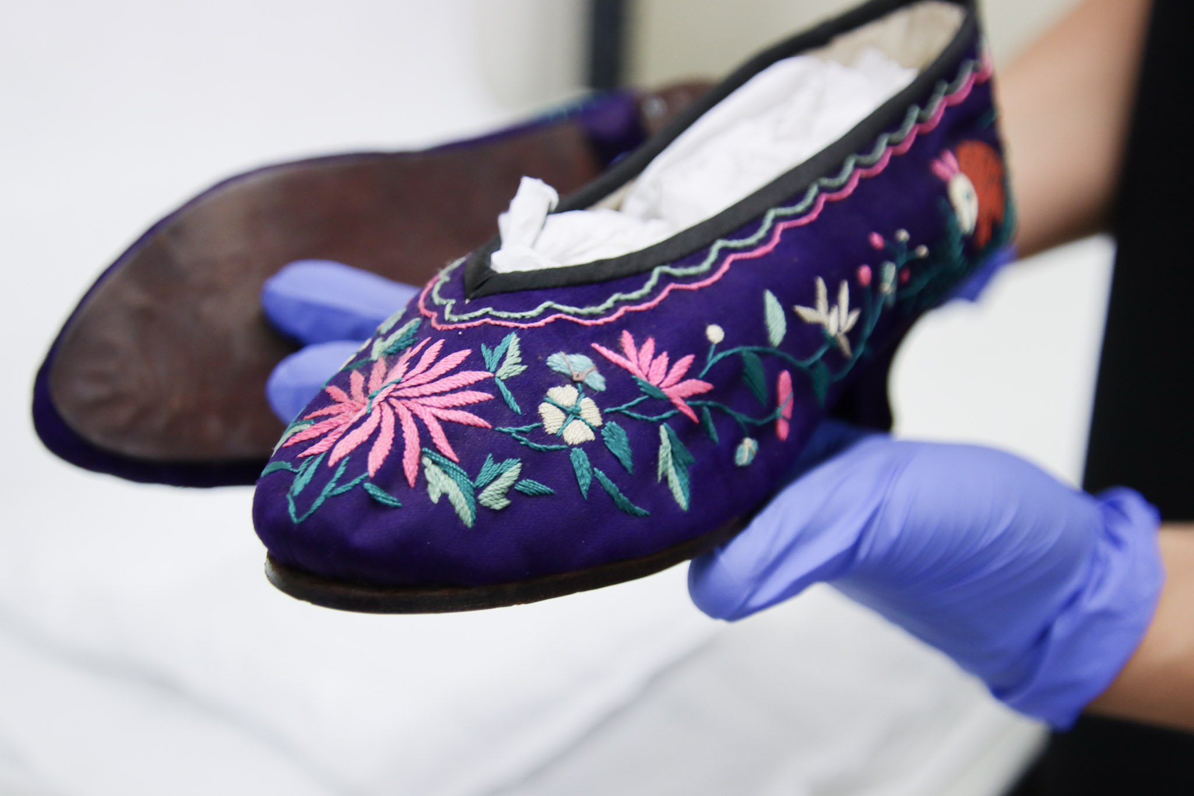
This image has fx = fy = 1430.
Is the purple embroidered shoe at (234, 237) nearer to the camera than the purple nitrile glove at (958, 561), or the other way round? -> The purple nitrile glove
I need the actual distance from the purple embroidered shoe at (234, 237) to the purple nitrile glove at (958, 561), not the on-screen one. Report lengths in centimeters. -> 21.5cm
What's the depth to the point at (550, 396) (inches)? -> 11.4in
